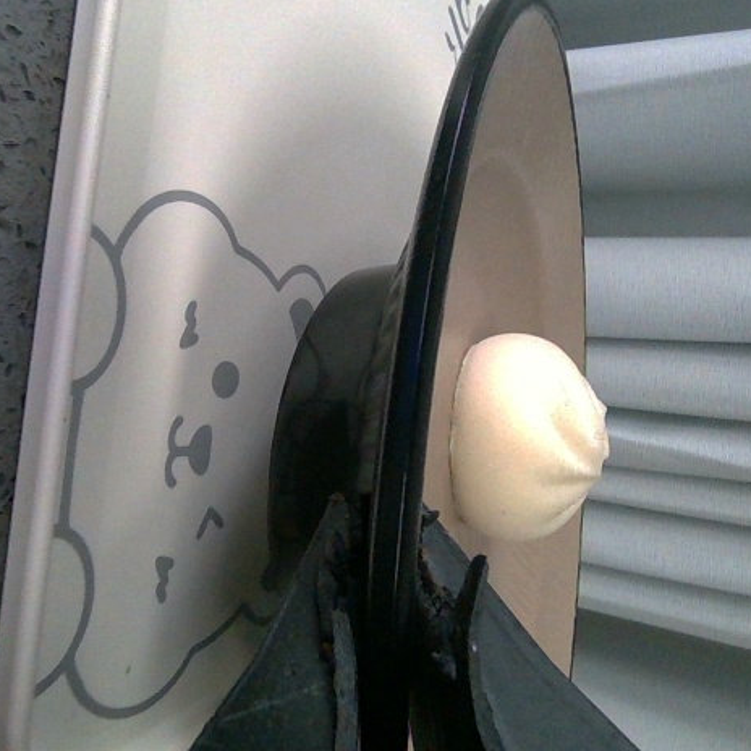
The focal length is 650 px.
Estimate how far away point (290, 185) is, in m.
0.176
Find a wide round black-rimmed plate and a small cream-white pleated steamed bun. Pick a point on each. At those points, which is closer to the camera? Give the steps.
Wide round black-rimmed plate: pixel (436, 266), depth ≈ 7.7 cm
Small cream-white pleated steamed bun: pixel (525, 436), depth ≈ 16.2 cm
Compare the depths: 7.7 < 16.2
Answer: wide round black-rimmed plate
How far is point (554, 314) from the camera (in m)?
0.225
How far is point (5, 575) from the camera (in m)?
0.110
